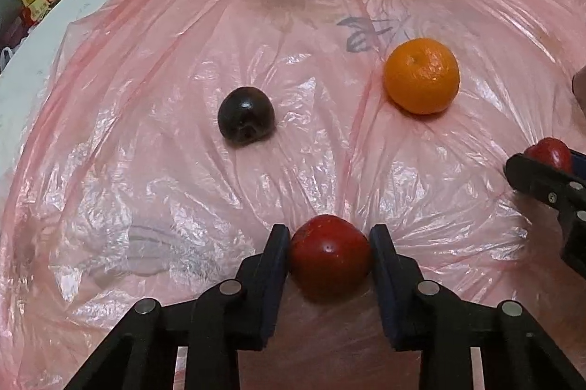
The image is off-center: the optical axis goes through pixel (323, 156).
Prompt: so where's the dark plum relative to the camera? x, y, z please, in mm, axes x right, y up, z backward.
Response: -37, 20, -129

